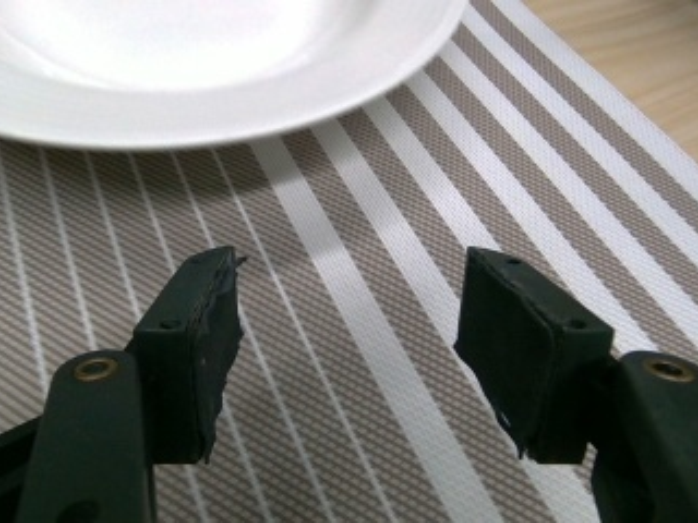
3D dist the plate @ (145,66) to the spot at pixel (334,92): 81 millimetres
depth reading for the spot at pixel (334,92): 129 millimetres
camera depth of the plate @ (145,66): 163 millimetres
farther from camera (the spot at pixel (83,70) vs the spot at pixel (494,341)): the spot at pixel (83,70)
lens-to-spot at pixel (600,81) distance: 203 millimetres
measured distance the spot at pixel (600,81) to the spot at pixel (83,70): 201 millimetres
